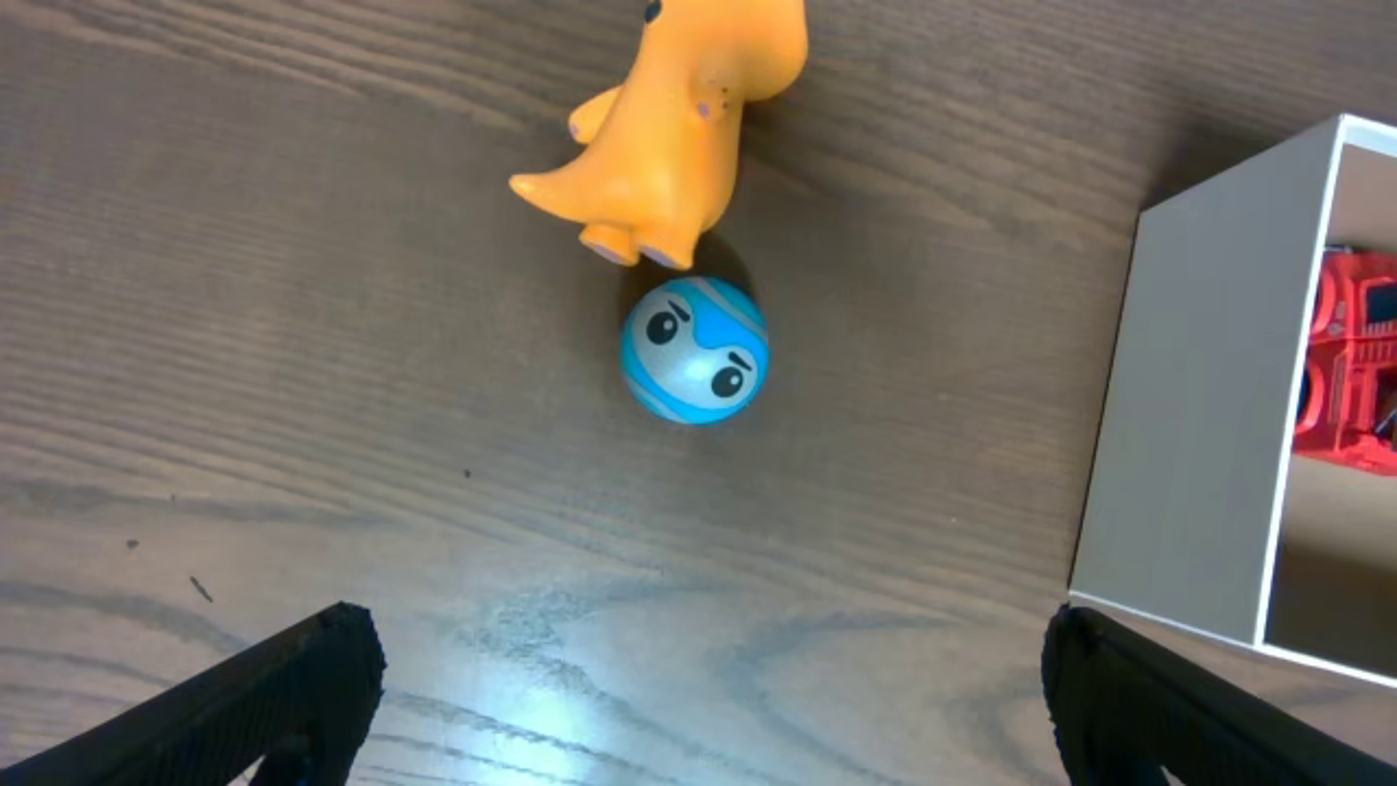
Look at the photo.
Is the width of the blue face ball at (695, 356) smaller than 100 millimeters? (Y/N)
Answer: Y
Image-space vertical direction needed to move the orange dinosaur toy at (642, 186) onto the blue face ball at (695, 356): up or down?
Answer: down
